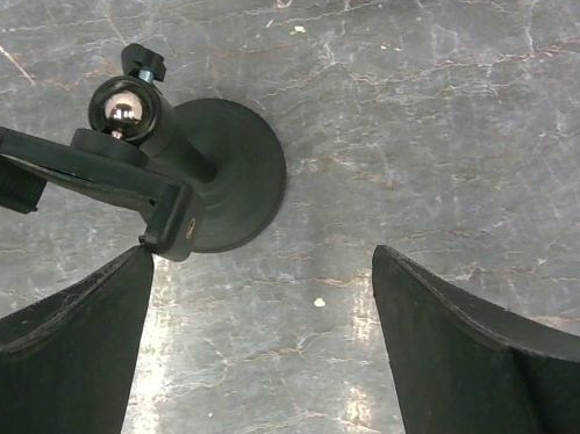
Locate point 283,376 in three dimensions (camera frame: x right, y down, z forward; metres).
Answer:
(-0.005, 0.112, 0.324)

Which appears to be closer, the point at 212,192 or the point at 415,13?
the point at 212,192

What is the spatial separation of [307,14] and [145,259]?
266 millimetres

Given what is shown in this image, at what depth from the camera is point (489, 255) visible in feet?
1.07

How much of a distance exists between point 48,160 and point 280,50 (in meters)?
0.23

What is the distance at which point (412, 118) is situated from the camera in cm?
33.3

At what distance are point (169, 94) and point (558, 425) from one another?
1.070 ft

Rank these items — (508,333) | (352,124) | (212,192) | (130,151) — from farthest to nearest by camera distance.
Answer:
(352,124) → (212,192) → (130,151) → (508,333)

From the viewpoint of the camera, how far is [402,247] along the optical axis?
1.075 ft

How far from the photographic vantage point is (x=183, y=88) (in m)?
0.34

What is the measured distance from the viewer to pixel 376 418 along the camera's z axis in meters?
0.32

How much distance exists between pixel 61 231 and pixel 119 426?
25.4cm

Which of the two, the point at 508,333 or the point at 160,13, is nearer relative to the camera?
the point at 508,333

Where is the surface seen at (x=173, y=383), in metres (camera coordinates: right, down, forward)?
(-0.083, 0.119, 0.325)

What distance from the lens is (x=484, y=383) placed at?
7.7cm

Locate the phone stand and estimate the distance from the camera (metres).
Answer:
(212,187), 0.310 metres

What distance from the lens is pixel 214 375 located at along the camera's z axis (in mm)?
325

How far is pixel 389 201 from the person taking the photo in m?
0.33
